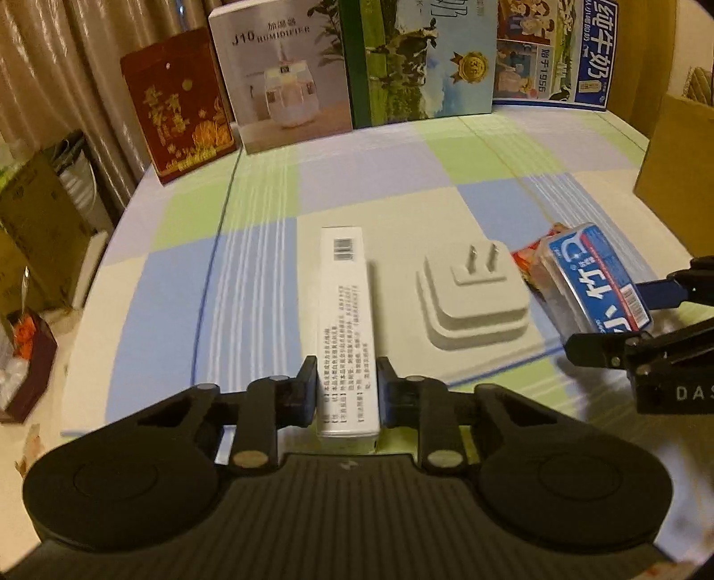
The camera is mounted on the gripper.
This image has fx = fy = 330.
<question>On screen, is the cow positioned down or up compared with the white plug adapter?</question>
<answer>Up</answer>
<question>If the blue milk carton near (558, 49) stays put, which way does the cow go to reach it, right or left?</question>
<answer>Right</answer>
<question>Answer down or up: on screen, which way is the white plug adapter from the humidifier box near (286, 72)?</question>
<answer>Down</answer>
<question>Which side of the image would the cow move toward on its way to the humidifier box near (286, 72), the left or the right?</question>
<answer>Left</answer>
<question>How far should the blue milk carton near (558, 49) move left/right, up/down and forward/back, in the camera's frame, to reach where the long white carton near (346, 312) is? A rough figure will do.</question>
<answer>32cm left / 37cm down / 19cm back</answer>
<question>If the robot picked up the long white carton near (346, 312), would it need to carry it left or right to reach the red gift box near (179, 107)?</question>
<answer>Left</answer>
